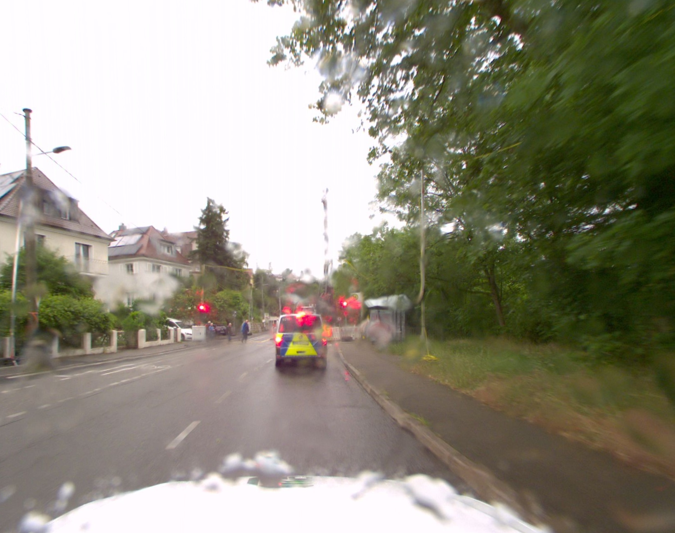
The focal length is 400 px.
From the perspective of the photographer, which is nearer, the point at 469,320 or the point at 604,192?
the point at 604,192

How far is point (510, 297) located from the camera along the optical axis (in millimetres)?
10396

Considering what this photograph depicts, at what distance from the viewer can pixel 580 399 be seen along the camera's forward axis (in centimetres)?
585

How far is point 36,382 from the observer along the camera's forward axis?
28.9 ft

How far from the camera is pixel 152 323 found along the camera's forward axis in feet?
81.5

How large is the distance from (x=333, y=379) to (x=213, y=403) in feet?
14.6

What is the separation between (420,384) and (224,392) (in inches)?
168

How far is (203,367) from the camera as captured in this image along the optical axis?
1284 cm

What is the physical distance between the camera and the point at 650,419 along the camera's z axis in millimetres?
5076

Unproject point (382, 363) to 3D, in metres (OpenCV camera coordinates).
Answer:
(1.44, 3.32, 13.77)

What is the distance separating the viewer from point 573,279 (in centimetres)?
770

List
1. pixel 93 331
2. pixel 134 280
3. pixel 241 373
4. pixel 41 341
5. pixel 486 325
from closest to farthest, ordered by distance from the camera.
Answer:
1. pixel 241 373
2. pixel 41 341
3. pixel 93 331
4. pixel 486 325
5. pixel 134 280

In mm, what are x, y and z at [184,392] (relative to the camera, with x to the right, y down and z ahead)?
(-3407, 2722, 8144)

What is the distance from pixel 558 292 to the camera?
8133 mm

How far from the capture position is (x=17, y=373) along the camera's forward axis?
1000 centimetres

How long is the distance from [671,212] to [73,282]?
79.7 feet

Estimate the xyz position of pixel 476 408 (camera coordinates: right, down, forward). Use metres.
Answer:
(2.10, 2.19, 6.37)

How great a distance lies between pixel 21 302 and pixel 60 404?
9758 millimetres

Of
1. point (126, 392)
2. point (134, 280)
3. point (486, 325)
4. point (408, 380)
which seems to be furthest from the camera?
point (134, 280)

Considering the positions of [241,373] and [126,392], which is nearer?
[126,392]

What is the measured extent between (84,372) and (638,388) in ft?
41.7

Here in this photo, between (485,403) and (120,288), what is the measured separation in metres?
42.0

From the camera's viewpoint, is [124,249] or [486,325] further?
[124,249]
